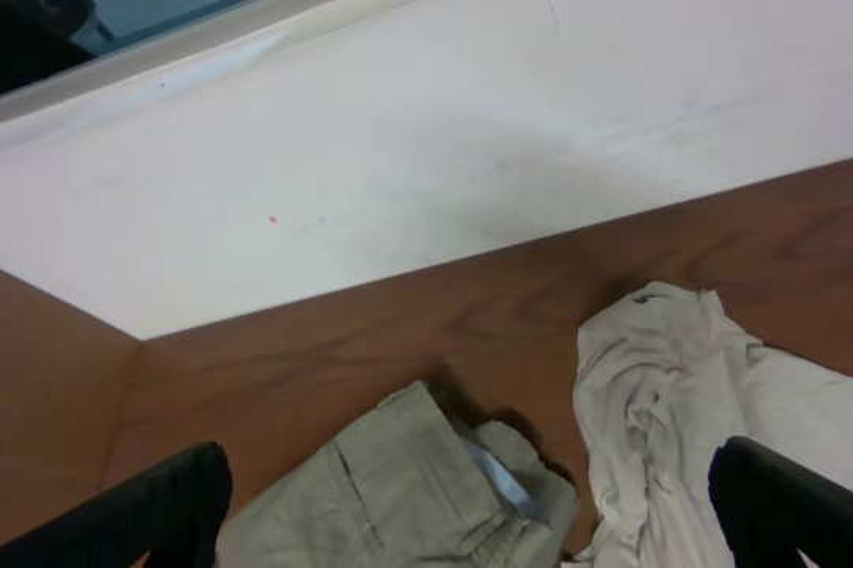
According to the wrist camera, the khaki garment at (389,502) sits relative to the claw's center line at 308 mm down.
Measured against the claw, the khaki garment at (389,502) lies left.
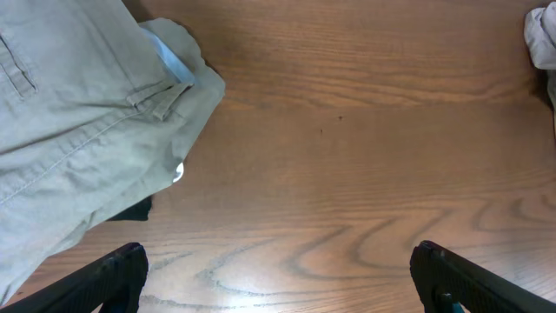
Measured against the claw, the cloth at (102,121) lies left.
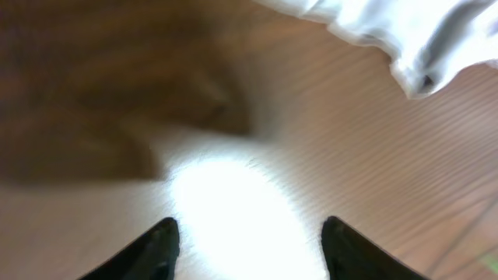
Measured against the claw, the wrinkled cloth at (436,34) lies right.
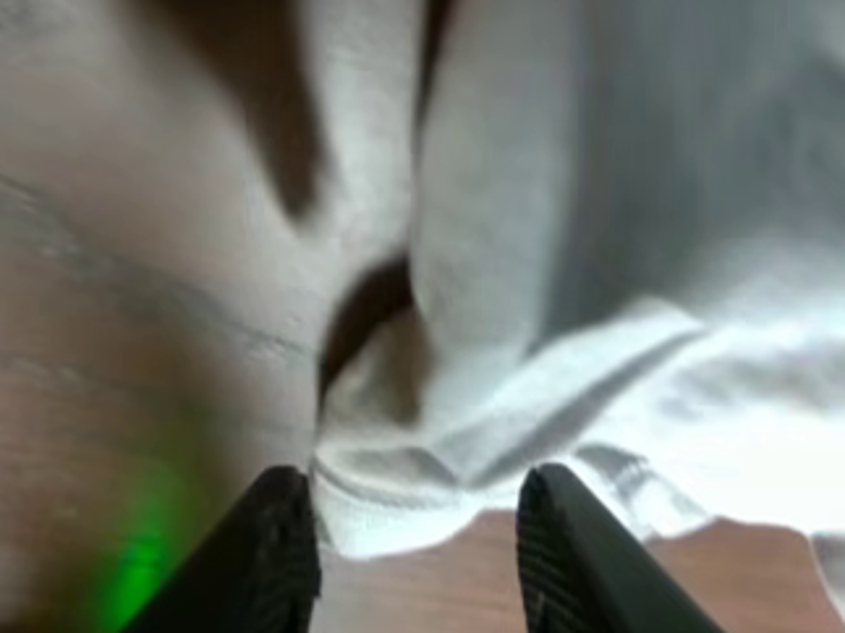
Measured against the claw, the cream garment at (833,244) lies right.
